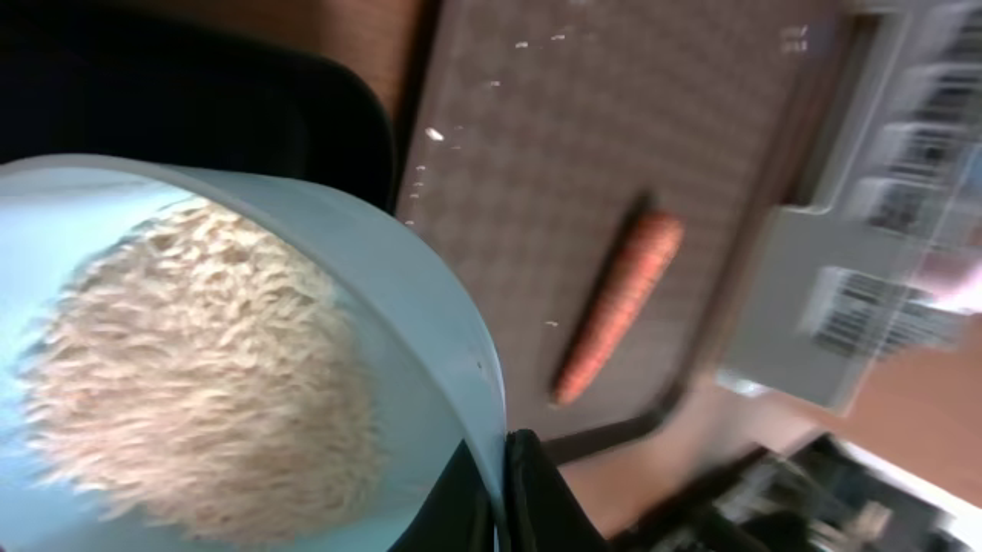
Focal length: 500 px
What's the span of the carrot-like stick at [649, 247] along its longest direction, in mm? 130 mm
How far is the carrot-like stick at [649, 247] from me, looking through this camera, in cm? 27.2 cm
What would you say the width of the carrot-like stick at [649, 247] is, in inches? 0.9 in
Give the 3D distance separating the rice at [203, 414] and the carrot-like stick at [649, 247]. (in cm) 22.4 cm
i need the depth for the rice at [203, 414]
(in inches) 4.5 in
